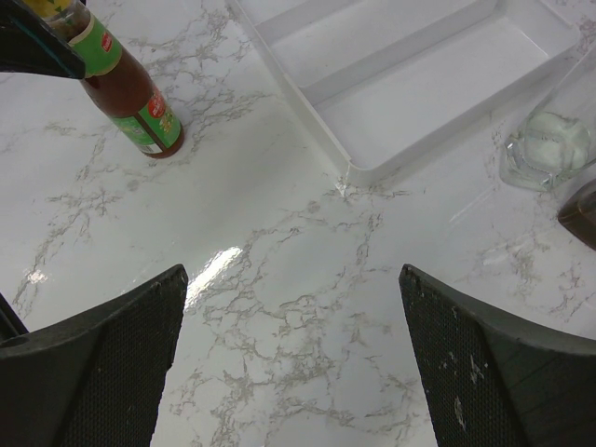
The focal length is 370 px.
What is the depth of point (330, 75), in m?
0.366
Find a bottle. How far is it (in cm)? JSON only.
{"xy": [121, 88], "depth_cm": 29.1}
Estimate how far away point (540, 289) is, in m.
0.327
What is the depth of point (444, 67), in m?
0.399
